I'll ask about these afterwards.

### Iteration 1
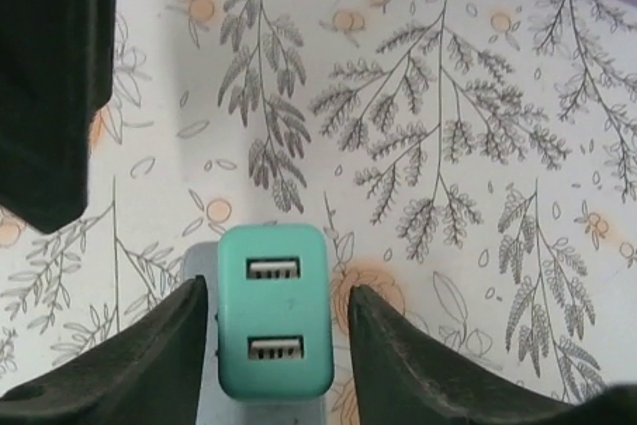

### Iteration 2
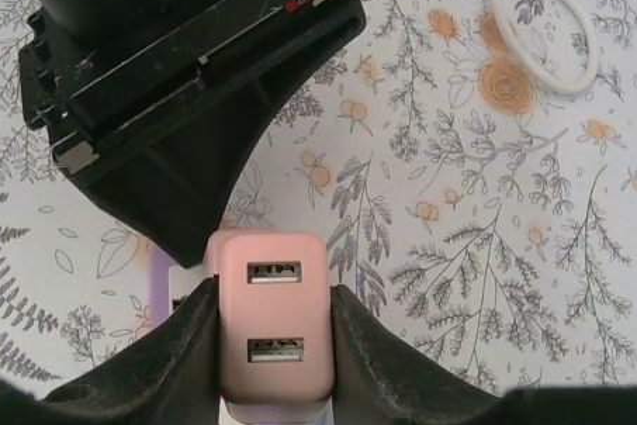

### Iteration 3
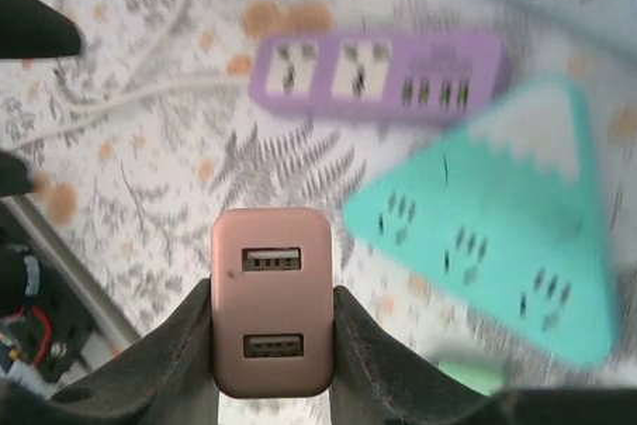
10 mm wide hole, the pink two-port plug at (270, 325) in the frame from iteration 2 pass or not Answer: no
